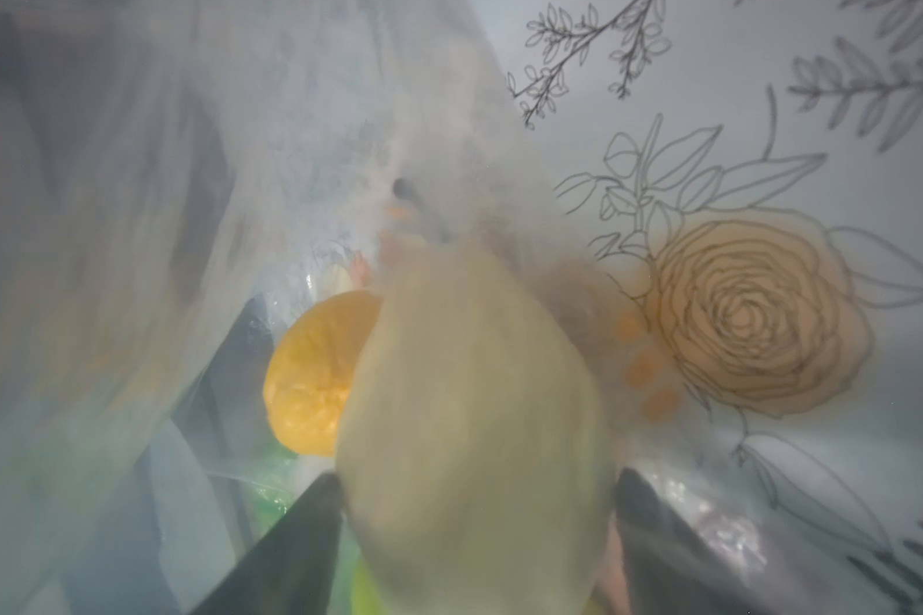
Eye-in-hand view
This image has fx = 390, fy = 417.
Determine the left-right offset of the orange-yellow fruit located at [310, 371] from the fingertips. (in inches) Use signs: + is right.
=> -2.3
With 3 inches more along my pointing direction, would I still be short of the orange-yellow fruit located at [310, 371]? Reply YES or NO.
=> NO
